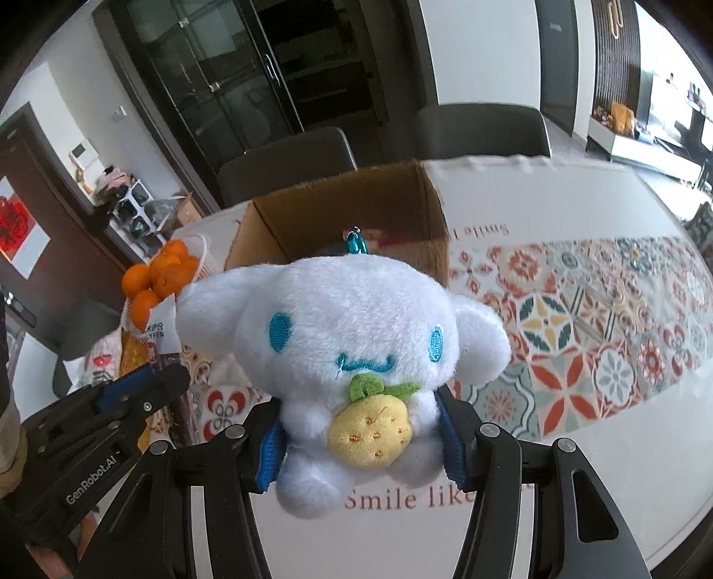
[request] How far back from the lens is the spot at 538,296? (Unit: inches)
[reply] 12.9 in from the camera.
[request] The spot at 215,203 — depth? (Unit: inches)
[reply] 63.8 in from the camera.
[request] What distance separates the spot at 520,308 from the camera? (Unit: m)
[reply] Depth: 0.327 m.
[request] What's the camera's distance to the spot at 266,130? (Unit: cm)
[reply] 125.6 cm from the camera.
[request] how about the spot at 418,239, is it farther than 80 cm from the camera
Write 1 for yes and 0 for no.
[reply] 0
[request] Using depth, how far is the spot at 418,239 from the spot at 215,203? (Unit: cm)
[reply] 174.6 cm or so.
